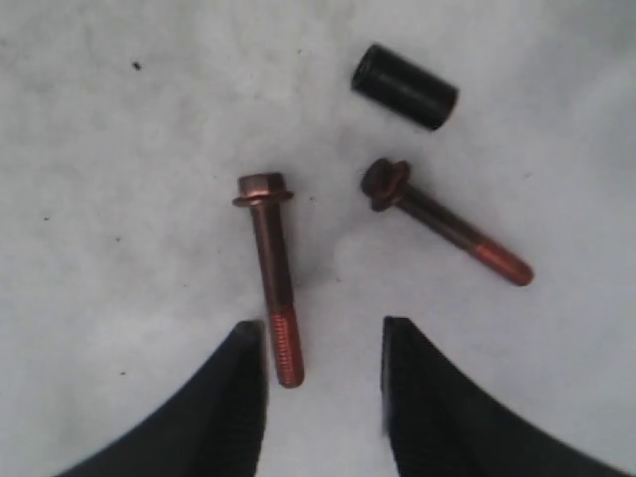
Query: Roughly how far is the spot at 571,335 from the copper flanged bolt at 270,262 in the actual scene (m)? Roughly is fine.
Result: roughly 0.12 meters
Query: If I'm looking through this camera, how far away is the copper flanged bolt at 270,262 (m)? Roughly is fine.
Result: roughly 0.15 meters
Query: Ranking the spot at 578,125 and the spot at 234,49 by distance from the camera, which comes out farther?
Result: the spot at 578,125
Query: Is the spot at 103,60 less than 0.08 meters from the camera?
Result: no
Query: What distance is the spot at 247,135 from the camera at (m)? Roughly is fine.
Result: roughly 0.16 meters
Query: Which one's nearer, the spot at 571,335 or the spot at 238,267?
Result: the spot at 238,267
